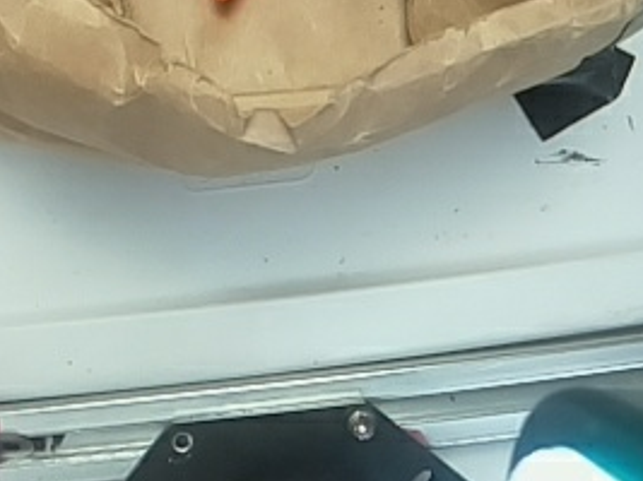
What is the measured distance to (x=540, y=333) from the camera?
11.65 inches

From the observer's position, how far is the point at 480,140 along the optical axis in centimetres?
29.4

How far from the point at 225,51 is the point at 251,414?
0.127 meters

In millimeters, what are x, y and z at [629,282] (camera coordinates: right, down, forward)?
(109, 15, 299)

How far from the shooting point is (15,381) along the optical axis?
0.886 feet

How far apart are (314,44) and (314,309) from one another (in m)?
0.094

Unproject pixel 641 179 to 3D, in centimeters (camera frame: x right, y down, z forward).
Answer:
(11.5, -2.2, 30.1)

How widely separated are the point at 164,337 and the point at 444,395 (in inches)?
3.93

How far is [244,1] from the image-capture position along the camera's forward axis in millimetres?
279

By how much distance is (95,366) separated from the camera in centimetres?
27.4

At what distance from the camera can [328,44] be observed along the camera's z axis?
0.935 feet

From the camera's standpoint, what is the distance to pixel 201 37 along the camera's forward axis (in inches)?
10.89

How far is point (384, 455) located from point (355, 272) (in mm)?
62

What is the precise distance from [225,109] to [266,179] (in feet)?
0.440

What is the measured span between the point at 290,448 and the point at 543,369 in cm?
9.5

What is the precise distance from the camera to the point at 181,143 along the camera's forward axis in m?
0.164

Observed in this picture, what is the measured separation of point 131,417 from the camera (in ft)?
0.908

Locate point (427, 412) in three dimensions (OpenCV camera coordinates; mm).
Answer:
(37, 60, 291)
